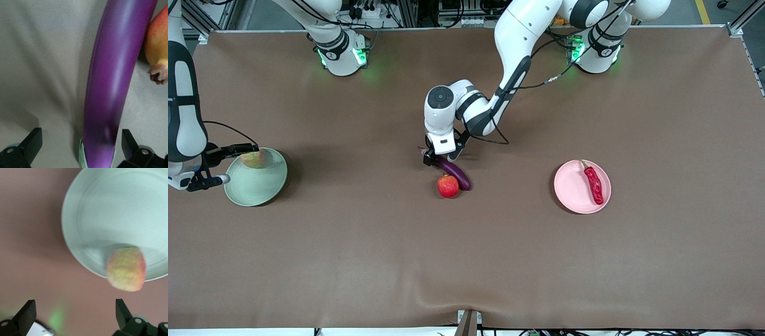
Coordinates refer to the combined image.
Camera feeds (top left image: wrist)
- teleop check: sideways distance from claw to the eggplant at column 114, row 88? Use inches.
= right: 1.1
